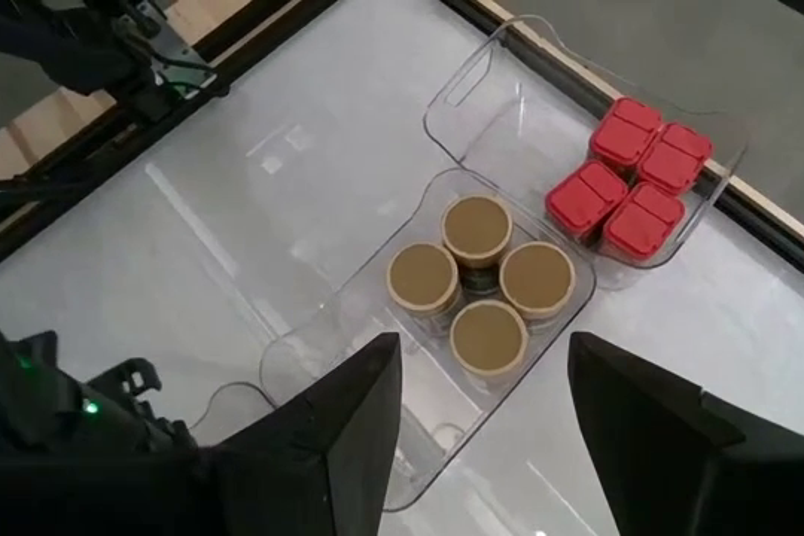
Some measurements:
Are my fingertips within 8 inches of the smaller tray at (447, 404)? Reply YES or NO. NO.
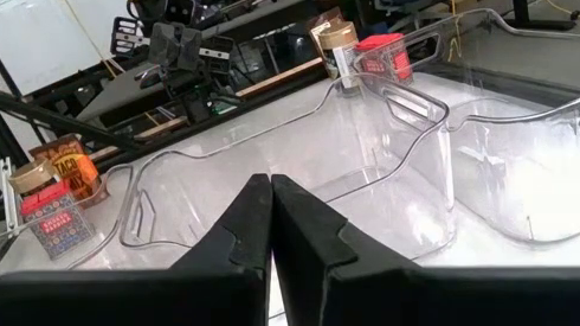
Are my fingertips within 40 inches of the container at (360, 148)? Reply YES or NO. YES.
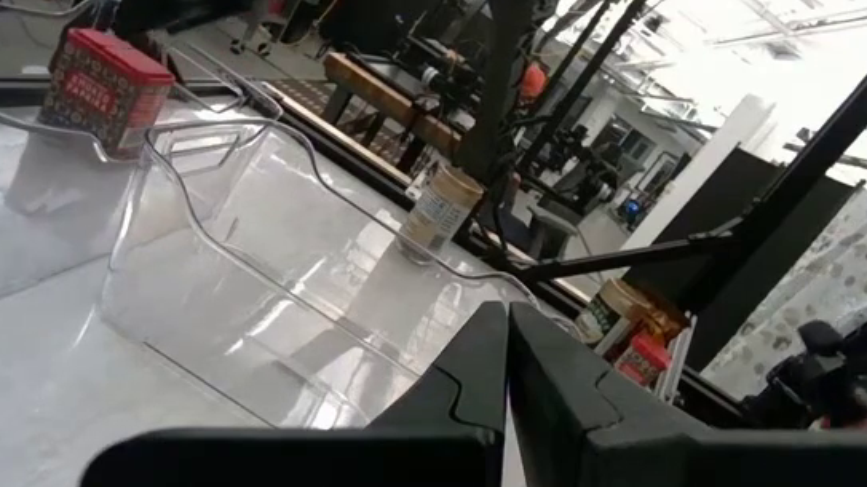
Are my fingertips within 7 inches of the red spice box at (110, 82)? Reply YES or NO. NO.
